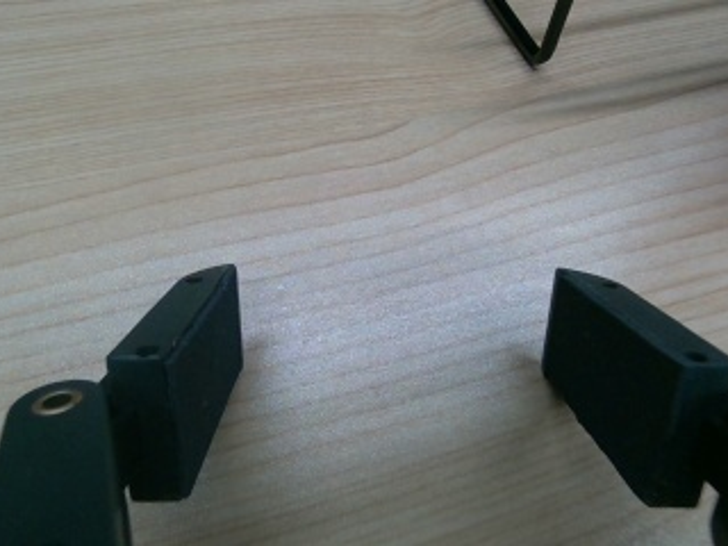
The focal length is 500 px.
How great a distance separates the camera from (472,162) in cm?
13.6

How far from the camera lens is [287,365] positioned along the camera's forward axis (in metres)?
0.106

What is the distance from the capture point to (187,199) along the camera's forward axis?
126mm

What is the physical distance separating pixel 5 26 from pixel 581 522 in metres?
0.216

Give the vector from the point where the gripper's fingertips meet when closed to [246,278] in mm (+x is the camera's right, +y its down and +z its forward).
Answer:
(-33, -6, 2)

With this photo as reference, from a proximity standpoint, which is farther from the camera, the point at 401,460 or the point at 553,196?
the point at 553,196

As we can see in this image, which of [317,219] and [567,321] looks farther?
[317,219]

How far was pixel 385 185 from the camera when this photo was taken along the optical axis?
13.1cm

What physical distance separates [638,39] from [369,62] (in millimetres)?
90

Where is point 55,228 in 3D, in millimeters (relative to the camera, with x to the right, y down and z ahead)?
(-77, -11, 120)

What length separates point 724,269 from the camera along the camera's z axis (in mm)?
122

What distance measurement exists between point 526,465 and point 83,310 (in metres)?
0.101

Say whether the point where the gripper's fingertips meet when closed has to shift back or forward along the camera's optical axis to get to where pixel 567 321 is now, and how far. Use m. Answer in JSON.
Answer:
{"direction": "back", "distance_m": 0.028}

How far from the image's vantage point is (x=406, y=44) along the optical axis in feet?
0.525

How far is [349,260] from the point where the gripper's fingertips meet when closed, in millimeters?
15

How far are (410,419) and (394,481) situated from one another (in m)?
0.012

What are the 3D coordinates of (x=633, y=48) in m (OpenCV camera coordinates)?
(0.087, -0.073, 0.162)

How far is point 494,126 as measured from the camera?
143 mm

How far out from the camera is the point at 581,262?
121mm

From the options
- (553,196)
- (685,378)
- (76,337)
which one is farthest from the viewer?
(553,196)

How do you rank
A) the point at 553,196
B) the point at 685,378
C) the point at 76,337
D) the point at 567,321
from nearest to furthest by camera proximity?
the point at 685,378 < the point at 567,321 < the point at 76,337 < the point at 553,196

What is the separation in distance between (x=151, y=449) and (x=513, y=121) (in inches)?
4.97

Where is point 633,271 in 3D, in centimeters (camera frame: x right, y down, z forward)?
(6.4, 0.0, 12.0)

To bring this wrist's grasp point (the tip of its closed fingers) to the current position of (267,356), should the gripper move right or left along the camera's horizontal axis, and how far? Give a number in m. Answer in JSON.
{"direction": "left", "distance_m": 0.026}

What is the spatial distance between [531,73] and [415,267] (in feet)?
0.265

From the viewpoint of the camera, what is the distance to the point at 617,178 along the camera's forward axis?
0.135m
